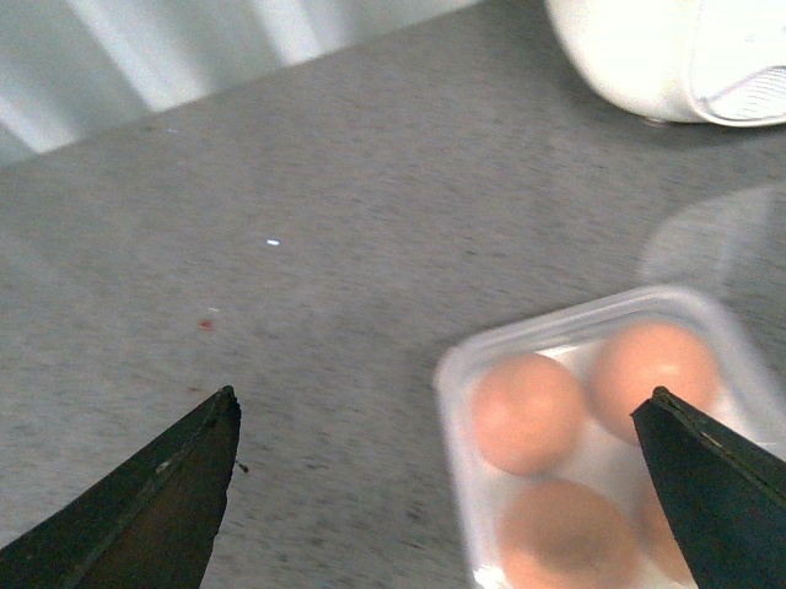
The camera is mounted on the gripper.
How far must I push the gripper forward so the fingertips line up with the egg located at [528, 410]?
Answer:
About 53 mm.
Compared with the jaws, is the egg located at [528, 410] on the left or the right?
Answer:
That's right.
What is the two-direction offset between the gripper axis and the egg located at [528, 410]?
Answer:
Move 40 mm right and 51 mm down.
